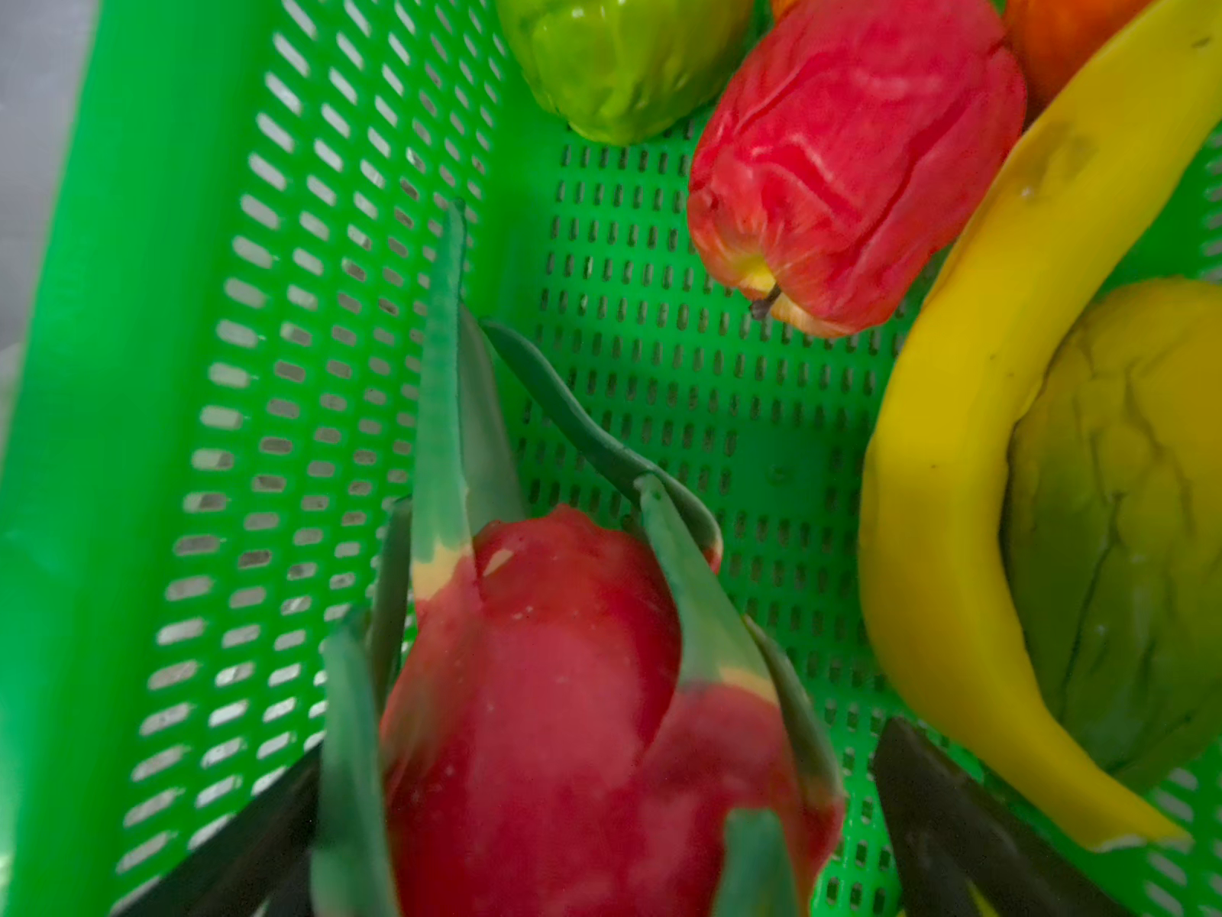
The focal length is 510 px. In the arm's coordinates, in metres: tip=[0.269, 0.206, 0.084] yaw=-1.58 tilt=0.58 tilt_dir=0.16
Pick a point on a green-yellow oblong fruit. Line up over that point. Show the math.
Green-yellow oblong fruit: pixel (1157, 431)
Going straight down, the gripper lands at: (619, 747)
Gap right in the image ≈ 0.112 m
Gap up in the image ≈ 0.055 m
Image right, in the arm's axes = (cos(yaw), sin(yaw)) = (cos(-1.58), sin(-1.58)) = (-0.009, -1.000)
Image up, in the arm's axes = (-sin(yaw), cos(yaw)) = (1.000, -0.009)
Move = gap right × image right + gap up × image up = 0.112 × (-0.009, -1.000) + 0.055 × (1.000, -0.009) = (0.054, -0.112) m
Goal = tip + move = (0.269, 0.206) + (0.054, -0.112) = (0.323, 0.094) m
Length of the move = √(0.054² + (-0.112)²) = 0.124 m
Lined up to begin with (within 0.02 m)? 0.124 ≥ 0.02, so no
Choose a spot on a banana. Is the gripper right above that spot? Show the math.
Banana: pixel (1086, 183)
Going straight down, the gripper lands at: (619, 747)
Gap right in the image ≈ 0.095 m
Gap up in the image ≈ 0.101 m
Image right, in the arm's axes = (cos(yaw), sin(yaw)) = (cos(-1.58), sin(-1.58)) = (-0.009, -1.000)
Image up, in the arm's axes = (-sin(yaw), cos(yaw)) = (1.000, -0.009)
Move = gap right × image right + gap up × image up = 0.095 × (-0.009, -1.000) + 0.101 × (1.000, -0.009) = (0.100, -0.096) m
Goal = tip + move = (0.269, 0.206) + (0.100, -0.096) = (0.369, 0.110) m
Length of the move = √(0.100² + (-0.096)²) = 0.139 m
Lined up (within 0.02 m)? 0.139 ≥ 0.02, so no
